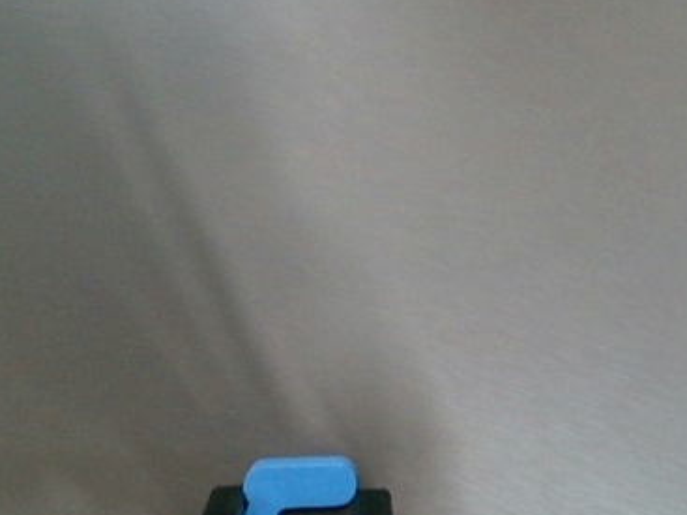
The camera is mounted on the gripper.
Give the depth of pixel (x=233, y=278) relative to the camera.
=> About 16.3 cm
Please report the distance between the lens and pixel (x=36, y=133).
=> About 16.5 cm
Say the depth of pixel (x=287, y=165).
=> About 16.6 cm
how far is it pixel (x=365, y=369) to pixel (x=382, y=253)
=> About 2.6 cm
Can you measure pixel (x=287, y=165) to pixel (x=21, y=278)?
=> About 6.5 cm
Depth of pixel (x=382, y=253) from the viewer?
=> About 16.5 cm
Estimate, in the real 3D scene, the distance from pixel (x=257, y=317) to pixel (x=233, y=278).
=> About 1.0 cm
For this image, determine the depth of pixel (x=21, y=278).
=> About 16.3 cm
